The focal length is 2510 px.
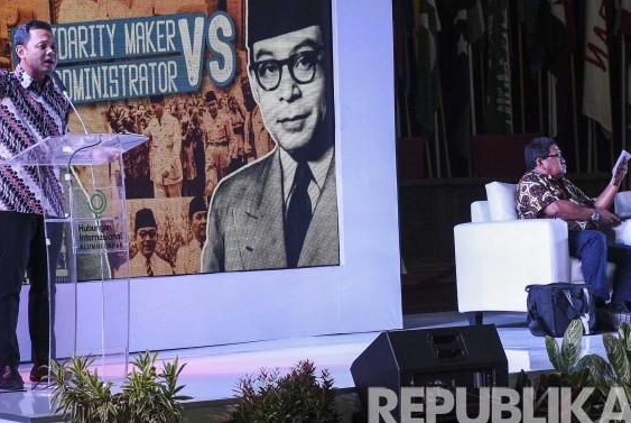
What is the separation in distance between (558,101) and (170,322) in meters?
6.93

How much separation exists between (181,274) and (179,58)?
1015 millimetres

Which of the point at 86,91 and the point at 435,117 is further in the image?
the point at 435,117

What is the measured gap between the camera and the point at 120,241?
8.32m

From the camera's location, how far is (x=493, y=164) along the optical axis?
1658 centimetres

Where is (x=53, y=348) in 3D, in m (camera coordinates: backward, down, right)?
(-8.26, 0.45, -0.86)

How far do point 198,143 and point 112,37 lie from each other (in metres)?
0.75

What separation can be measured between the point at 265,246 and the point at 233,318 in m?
0.44

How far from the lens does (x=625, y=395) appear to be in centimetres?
819

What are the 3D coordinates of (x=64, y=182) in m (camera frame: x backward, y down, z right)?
(-8.18, -0.09, -0.82)

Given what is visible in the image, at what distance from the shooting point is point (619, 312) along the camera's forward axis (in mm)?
12527

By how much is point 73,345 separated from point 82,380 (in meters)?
0.93

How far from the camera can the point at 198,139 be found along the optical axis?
471 inches

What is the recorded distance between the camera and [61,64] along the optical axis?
37.0ft

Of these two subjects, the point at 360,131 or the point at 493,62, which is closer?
the point at 360,131

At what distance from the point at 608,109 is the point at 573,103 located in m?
0.41

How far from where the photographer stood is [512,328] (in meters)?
13.2

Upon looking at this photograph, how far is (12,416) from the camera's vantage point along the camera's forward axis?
7.27m

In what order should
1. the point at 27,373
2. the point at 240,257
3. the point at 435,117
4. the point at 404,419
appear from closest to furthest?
1. the point at 404,419
2. the point at 27,373
3. the point at 240,257
4. the point at 435,117

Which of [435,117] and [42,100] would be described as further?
[435,117]

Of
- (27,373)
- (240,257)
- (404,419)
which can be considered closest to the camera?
(404,419)

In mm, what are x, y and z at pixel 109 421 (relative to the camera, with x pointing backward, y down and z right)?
(-7290, 608, -599)

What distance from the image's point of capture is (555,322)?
11.8 meters
